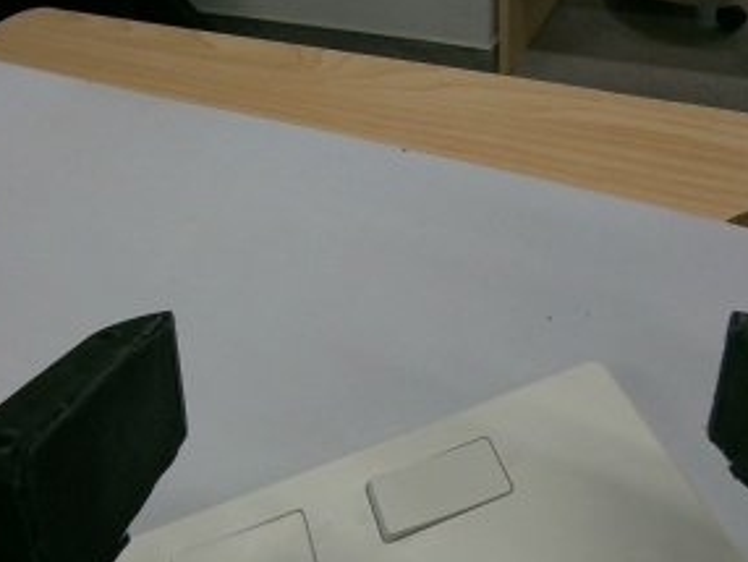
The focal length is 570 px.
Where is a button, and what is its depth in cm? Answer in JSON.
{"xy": [438, 487], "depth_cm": 12.1}
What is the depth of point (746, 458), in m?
0.086
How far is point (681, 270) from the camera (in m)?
0.181
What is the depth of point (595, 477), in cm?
11.9
